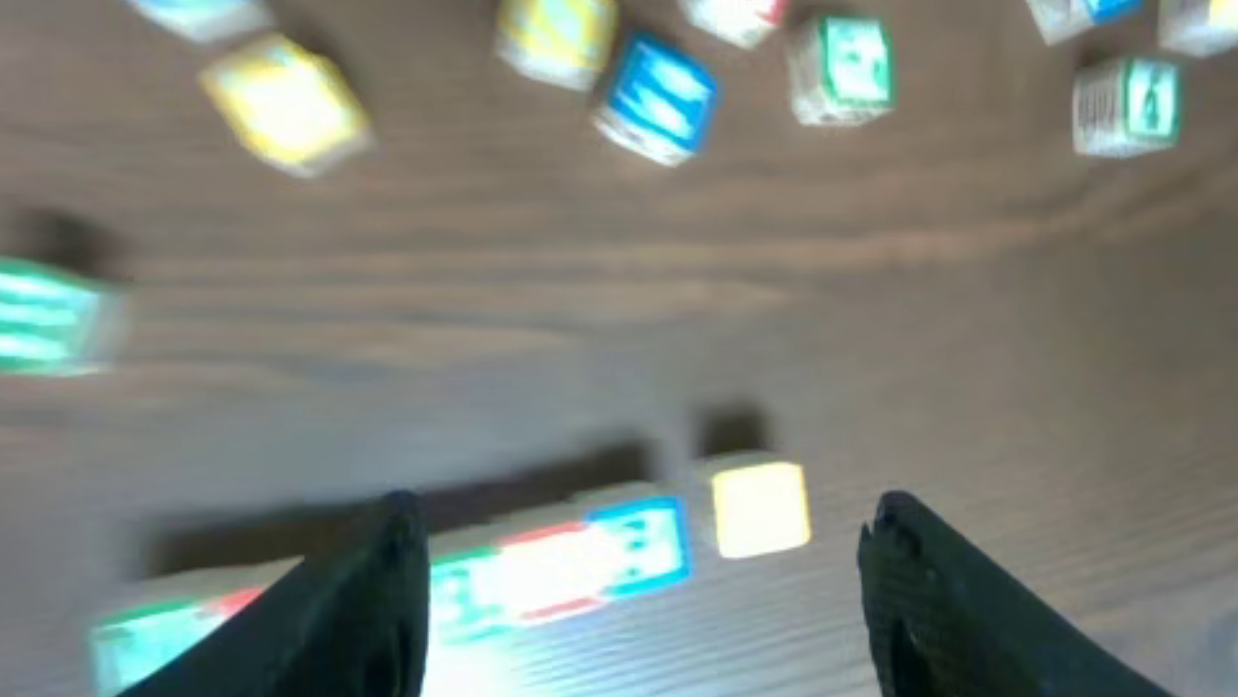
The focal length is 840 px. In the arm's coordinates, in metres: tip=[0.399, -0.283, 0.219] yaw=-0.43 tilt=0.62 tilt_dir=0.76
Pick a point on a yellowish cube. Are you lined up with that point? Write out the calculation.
Yellowish cube: at (277, 86)
Where the gripper would land if lowered vertically: (479, 401)
Gap right in the picture ~ -0.073 m
Gap up in the picture ~ 0.105 m
Picture right, in the arm's axes = (cos(yaw), sin(yaw)) = (cos(-0.43), sin(-0.43)) = (0.909, -0.417)
Picture up, in the arm's axes = (-sin(yaw), cos(yaw)) = (0.417, 0.909)
Move = gap right * picture right + gap up * picture up = -0.073 * (0.909, -0.417) + 0.105 * (0.417, 0.909) = (-0.023, 0.126) m
New position = tip + move = (0.399, -0.283) + (-0.023, 0.126) = (0.376, -0.157) m
Length of the move = sqrt((-0.023)**2 + 0.126**2) = 0.128 m
Lined up (within 0.02 m)? 0.128 >= 0.02, so no
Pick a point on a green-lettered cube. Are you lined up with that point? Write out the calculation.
Green-lettered cube: at (24, 318)
Where the gripper would land if lowered vertically: (479, 401)
Gap right in the picture ~ -0.140 m
Gap up in the picture ~ 0.027 m
Picture right, in the arm's axes = (cos(yaw), sin(yaw)) = (cos(-0.43), sin(-0.43)) = (0.909, -0.417)
Picture up, in the arm's axes = (-sin(yaw), cos(yaw)) = (0.417, 0.909)
Move = gap right * picture right + gap up * picture up = -0.140 * (0.909, -0.417) + 0.027 * (0.417, 0.909) = (-0.116, 0.083) m
New position = tip + move = (0.399, -0.283) + (-0.116, 0.083) = (0.283, -0.200) m
Length of the move = sqrt((-0.116)**2 + 0.083**2) = 0.143 m
Lined up (within 0.02 m)? 0.143 >= 0.02, so no
